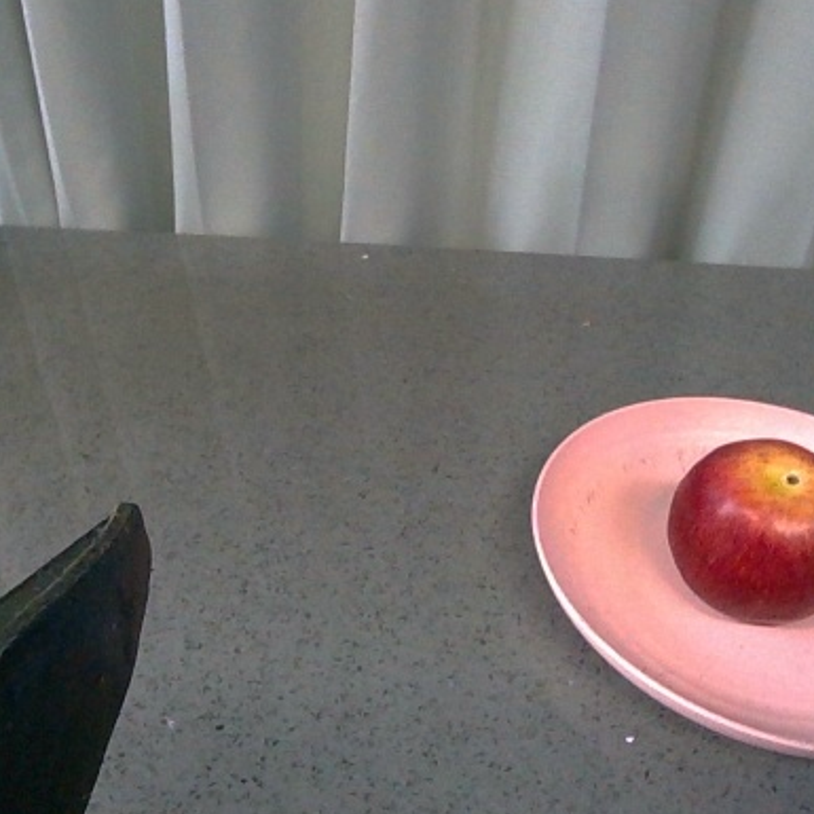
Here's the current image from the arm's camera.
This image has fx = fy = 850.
If the end effector travels 0.3 metres straight along where it's pointed, does it stop short of the apple?
Answer: No
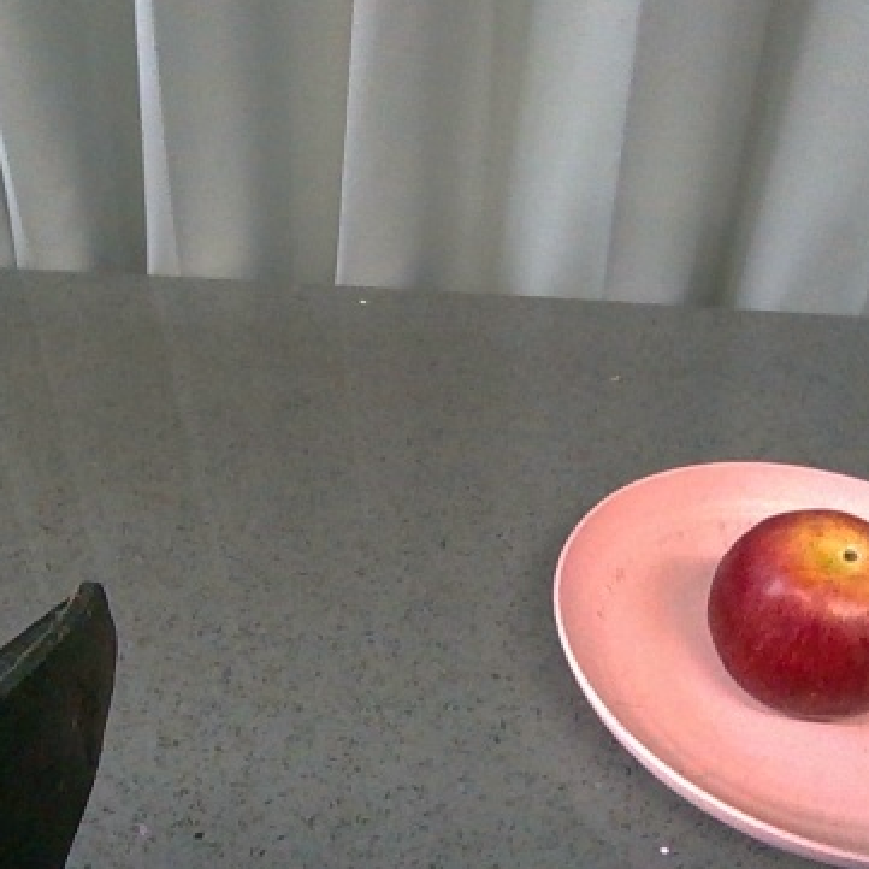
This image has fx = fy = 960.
If the end effector travels 0.4 metres straight along where it's pointed, does it stop short of the plate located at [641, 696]?
Answer: No
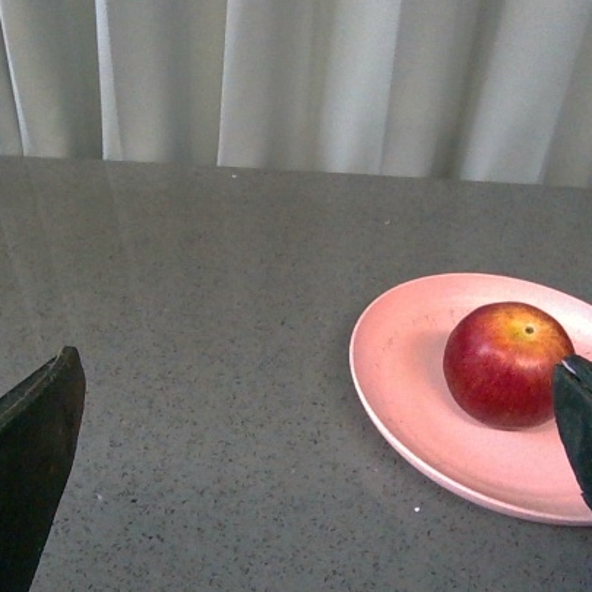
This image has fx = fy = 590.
If the end effector travels 0.24 metres straight along where it's pointed, does it stop short of the plate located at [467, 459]?
Answer: No
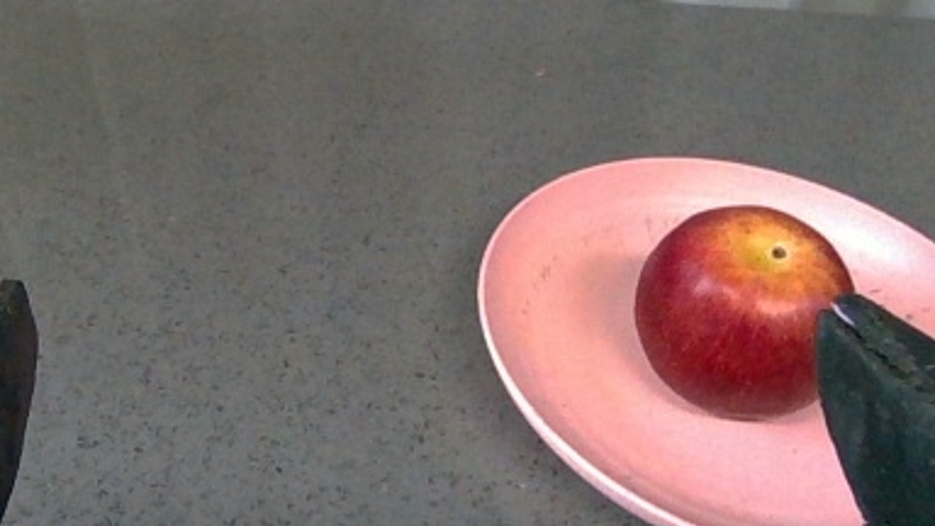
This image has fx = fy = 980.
If the end effector travels 0.3 metres straight along where it's pointed, does it stop short of the apple?
Answer: No
